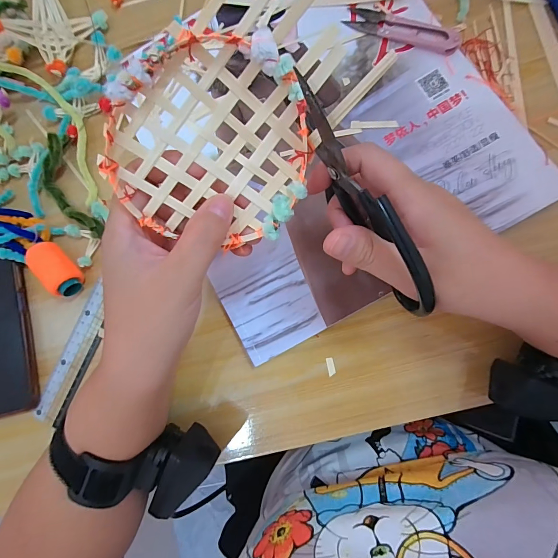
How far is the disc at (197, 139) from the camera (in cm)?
17.1
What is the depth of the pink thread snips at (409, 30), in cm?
28.6
